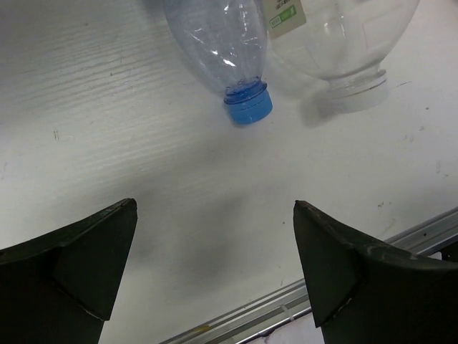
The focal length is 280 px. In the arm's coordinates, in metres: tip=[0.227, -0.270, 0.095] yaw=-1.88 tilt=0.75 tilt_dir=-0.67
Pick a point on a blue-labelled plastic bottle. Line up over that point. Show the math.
Blue-labelled plastic bottle: pixel (222, 34)
Spot straight below the gripper: (186, 176)
Gap right in the image ≈ 0.027 m
Gap up in the image ≈ 0.107 m
Image right, in the arm's axes = (cos(yaw), sin(yaw)) = (cos(-1.88), sin(-1.88)) = (-0.304, -0.953)
Image up, in the arm's axes = (-sin(yaw), cos(yaw)) = (0.953, -0.304)
Move = gap right × image right + gap up × image up = 0.027 × (-0.304, -0.953) + 0.107 × (0.953, -0.304) = (0.094, -0.058) m
Target = tip + move = (0.227, -0.270) + (0.094, -0.058) = (0.321, -0.328) m
Distance to move = √(0.094² + (-0.058)²) = 0.110 m
Lined up to begin with (within 0.02 m)? 0.110 ≥ 0.02, so no
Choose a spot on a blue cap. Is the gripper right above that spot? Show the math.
Blue cap: pixel (247, 107)
Spot straight below the gripper: (186, 176)
Gap right in the image ≈ 0.041 m
Gap up in the image ≈ 0.054 m
Image right, in the arm's axes = (cos(yaw), sin(yaw)) = (cos(-1.88), sin(-1.88)) = (-0.304, -0.953)
Image up, in the arm's axes = (-sin(yaw), cos(yaw)) = (0.953, -0.304)
Move = gap right × image right + gap up × image up = 0.041 × (-0.304, -0.953) + 0.054 × (0.953, -0.304) = (0.039, -0.055) m
Target = tip + move = (0.227, -0.270) + (0.039, -0.055) = (0.266, -0.325) m
Distance to move = √(0.039² + (-0.055)²) = 0.067 m
Lined up (within 0.02 m)? 0.067 ≥ 0.02, so no
